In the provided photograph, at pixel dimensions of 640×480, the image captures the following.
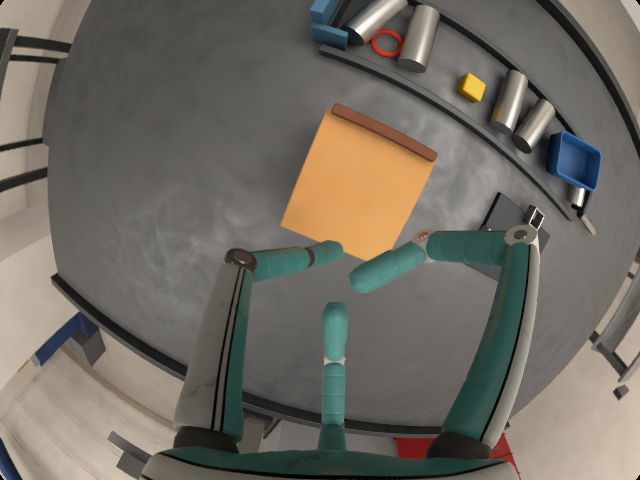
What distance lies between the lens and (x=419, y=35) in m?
0.18

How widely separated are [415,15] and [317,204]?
0.861ft

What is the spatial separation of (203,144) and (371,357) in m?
0.44

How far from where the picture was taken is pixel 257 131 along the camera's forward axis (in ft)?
0.89

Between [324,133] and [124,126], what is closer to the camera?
[324,133]

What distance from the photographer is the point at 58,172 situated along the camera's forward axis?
294mm

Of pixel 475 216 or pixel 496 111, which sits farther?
pixel 475 216

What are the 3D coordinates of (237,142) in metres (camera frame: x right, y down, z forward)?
(-0.105, -0.124, 0.276)

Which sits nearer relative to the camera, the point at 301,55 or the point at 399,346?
the point at 301,55

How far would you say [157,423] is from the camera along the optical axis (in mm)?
2161

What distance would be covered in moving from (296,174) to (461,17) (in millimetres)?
337

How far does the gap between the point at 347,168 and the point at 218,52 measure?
0.25 metres

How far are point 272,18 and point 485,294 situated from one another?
52.9cm

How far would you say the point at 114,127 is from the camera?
0.27m

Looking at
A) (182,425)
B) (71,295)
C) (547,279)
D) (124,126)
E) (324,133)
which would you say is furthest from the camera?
(71,295)

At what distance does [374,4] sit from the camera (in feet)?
0.56

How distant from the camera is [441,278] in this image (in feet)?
1.08

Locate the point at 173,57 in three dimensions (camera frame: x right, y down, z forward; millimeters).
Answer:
(-212, -264, 228)

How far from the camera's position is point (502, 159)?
0.26m

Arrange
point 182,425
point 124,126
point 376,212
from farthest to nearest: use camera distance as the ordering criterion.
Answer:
point 124,126, point 376,212, point 182,425

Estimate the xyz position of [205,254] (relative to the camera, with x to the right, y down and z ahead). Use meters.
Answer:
(-0.175, 0.022, 0.337)

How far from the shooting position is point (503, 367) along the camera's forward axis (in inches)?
1.48

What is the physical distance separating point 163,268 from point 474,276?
1.709ft
